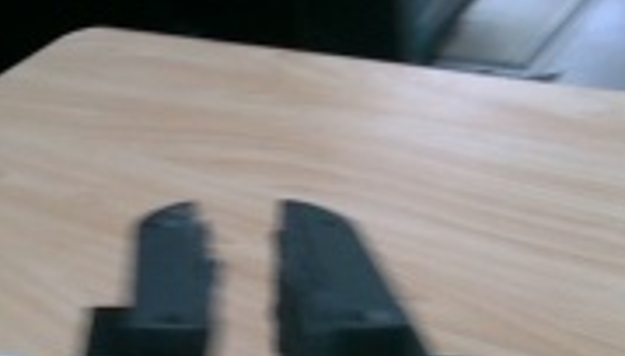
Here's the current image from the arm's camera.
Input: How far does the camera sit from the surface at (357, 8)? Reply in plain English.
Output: Around 149.1 cm.
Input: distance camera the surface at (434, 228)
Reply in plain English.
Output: I'd estimate 36.0 cm.
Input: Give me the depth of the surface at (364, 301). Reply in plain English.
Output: That's 8.1 cm.
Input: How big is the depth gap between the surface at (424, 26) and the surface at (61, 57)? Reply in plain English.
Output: 108.8 cm behind.
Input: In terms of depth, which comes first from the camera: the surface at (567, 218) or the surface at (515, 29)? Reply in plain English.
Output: The surface at (567, 218) is the nearer one.
